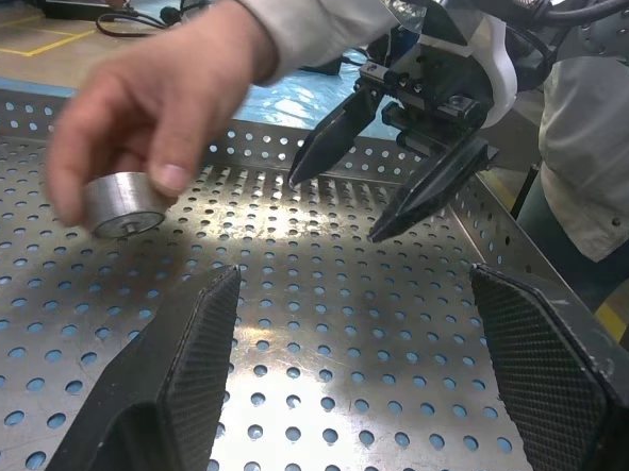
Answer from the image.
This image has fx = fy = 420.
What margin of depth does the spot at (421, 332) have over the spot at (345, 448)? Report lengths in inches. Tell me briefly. 2.3 in behind.
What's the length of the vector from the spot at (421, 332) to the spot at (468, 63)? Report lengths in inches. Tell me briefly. Around 5.6 in, point to point.
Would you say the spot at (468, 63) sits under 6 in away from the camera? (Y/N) N
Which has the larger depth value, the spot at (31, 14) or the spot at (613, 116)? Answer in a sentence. The spot at (31, 14) is more distant.
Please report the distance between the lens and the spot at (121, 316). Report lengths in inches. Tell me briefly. Somewhere near 7.9 in.
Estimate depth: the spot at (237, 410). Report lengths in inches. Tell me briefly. Roughly 6.6 in from the viewpoint.
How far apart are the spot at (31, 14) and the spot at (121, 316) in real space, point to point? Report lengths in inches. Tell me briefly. Somewhere around 32.9 in.
